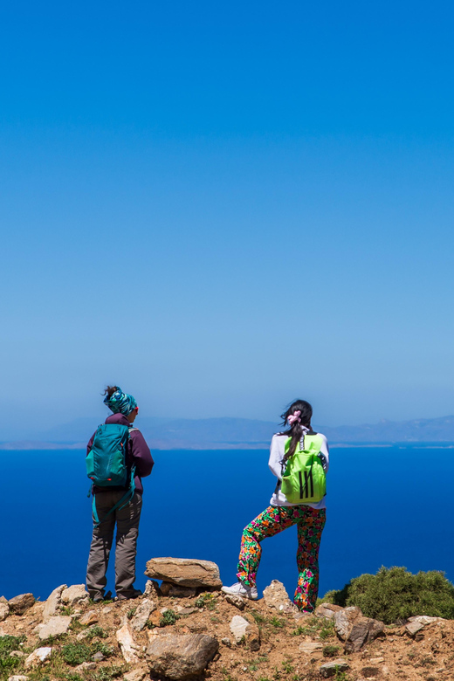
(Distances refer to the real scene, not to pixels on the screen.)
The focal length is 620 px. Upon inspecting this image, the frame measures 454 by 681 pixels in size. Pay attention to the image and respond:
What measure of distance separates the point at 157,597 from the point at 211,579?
73 cm

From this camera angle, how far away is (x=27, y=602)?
8.09m

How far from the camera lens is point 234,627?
664 cm

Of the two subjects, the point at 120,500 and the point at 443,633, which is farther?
the point at 120,500

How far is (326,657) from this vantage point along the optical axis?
6180 mm

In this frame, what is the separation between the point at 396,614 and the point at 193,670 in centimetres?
334

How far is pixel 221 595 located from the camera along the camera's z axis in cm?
738

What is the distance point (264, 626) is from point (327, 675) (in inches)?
46.3

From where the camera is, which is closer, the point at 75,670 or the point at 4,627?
the point at 75,670

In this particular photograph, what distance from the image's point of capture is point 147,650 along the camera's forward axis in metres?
6.02

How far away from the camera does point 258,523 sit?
24.6 ft

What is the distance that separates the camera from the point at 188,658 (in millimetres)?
5812

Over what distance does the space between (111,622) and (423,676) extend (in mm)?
3441

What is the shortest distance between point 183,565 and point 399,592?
3.19m

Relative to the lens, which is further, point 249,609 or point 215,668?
point 249,609

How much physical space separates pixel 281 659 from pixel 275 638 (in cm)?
37

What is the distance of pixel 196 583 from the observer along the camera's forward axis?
738 centimetres

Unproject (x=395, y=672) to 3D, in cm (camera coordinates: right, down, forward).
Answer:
(158, 312, 578)

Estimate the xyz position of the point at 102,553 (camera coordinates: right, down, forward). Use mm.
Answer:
(-1603, 2751, 7926)

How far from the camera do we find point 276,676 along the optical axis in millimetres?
5961

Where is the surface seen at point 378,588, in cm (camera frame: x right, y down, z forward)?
(211, 346, 857)
